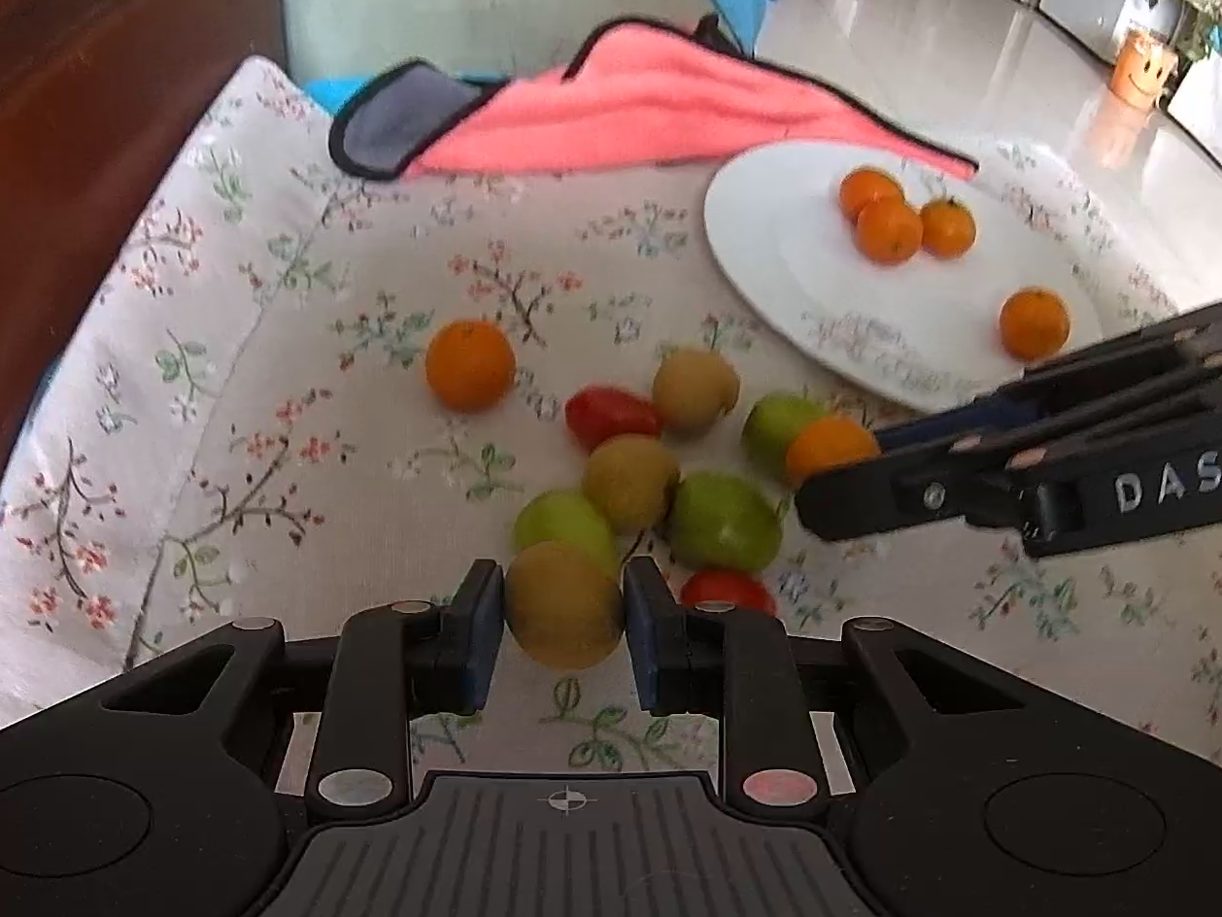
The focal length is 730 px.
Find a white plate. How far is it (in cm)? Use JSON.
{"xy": [910, 332], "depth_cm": 28.1}
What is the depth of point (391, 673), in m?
0.084
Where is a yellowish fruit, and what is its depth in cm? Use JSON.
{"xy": [560, 600], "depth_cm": 13.5}
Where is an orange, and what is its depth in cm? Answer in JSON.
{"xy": [468, 367], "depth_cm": 22.7}
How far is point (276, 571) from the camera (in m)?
0.196
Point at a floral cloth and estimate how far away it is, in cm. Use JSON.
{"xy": [236, 442], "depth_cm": 22.5}
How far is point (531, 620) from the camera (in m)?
0.135
